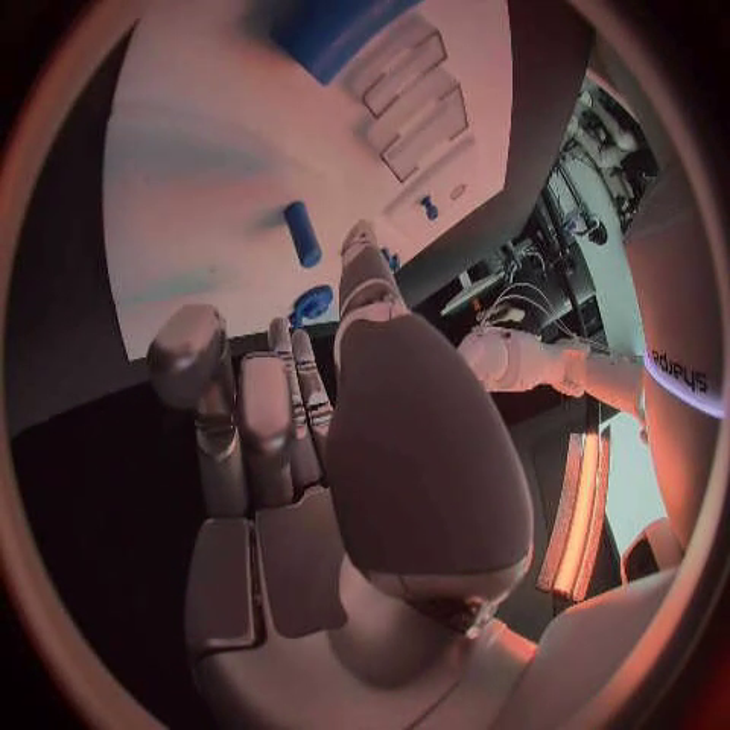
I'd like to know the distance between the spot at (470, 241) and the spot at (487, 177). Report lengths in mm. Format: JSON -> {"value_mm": 220}
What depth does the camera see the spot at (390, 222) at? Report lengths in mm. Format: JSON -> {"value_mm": 210}
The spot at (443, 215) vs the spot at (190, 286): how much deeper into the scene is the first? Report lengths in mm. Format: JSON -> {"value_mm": 104}
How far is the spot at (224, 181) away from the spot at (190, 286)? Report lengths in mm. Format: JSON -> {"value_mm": 87}
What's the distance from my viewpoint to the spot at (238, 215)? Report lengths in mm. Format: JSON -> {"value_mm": 113}
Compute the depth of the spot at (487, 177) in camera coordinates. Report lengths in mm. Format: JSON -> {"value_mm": 195}
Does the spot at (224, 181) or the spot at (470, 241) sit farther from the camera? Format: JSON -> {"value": "spot at (470, 241)"}
